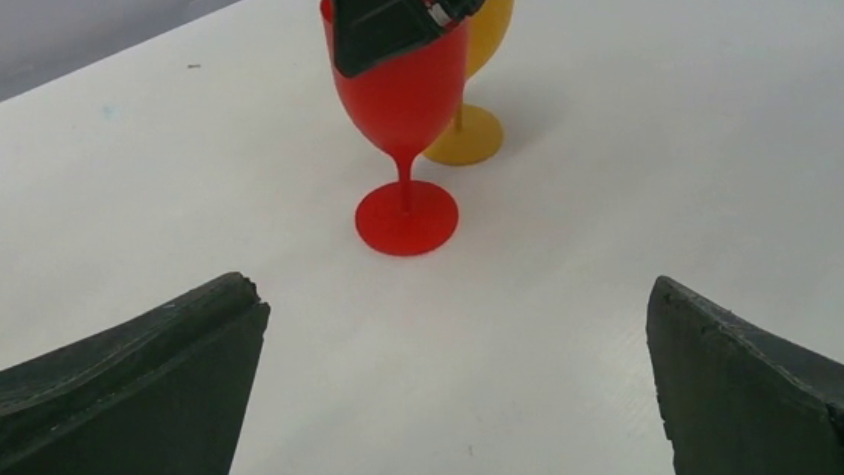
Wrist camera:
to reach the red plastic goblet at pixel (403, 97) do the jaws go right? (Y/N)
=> N
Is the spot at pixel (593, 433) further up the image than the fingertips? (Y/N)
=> N
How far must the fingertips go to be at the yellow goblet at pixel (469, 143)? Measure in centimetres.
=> 39.2 centimetres
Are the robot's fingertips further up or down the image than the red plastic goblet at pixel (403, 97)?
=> down
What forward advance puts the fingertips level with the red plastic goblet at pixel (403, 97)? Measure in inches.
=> 7.8 inches
